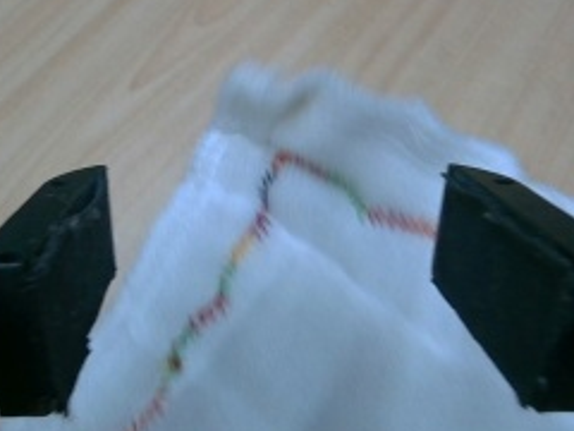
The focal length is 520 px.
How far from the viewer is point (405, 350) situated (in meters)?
0.142

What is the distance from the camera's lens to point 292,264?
0.509 ft

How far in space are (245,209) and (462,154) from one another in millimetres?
71

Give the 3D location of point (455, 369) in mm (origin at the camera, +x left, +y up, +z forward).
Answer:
(-43, -40, 139)

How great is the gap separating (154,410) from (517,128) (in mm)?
142

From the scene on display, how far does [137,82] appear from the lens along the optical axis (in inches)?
7.55

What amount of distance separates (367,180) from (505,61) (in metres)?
0.069

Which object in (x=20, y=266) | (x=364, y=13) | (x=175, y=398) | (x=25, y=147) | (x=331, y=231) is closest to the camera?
(x=20, y=266)

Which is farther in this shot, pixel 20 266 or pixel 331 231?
pixel 331 231

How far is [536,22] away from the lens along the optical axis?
195 millimetres

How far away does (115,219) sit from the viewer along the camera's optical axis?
16.5 centimetres

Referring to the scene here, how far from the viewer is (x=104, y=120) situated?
0.604 ft

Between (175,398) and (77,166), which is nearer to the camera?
(175,398)

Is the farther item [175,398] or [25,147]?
[25,147]

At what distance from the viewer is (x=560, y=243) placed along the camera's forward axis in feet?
0.259

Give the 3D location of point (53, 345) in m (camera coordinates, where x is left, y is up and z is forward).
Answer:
(0.034, -0.019, 0.073)

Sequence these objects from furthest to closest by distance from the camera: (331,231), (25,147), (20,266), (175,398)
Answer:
(25,147), (331,231), (175,398), (20,266)

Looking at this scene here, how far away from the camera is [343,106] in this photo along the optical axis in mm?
182

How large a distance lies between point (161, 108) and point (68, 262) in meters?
0.116

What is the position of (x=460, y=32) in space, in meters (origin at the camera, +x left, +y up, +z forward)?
(-0.063, 0.067, 0.195)

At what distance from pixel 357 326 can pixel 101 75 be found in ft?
0.439

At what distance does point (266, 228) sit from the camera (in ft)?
0.528

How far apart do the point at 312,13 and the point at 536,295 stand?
154 millimetres
